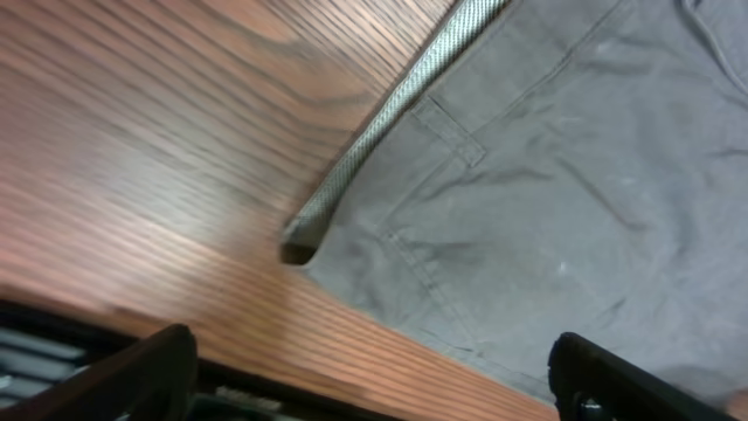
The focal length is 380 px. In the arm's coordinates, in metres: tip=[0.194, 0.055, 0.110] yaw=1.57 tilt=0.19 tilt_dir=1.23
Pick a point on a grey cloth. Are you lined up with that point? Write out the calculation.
Grey cloth: pixel (541, 216)
Going straight down, the gripper lands at: (332, 160)
Error right in the picture ≈ 0.133 m
Error up in the picture ≈ -0.048 m
Picture right, in the arm's axes = (cos(yaw), sin(yaw)) = (cos(1.57), sin(1.57)) = (0.001, 1.000)
Picture up, in the arm's axes = (-sin(yaw), cos(yaw)) = (-1.000, 0.001)
Move = error right × picture right + error up × picture up = 0.133 × (0.001, 1.000) + (-0.048) × (-1.000, 0.001) = (0.048, 0.133) m
New position = tip + move = (0.194, 0.055) + (0.048, 0.133) = (0.242, 0.188) m
Length of the move = √(0.048² + 0.133²) = 0.141 m
Lined up (within 0.02 m)? 0.141 ≥ 0.02, so no
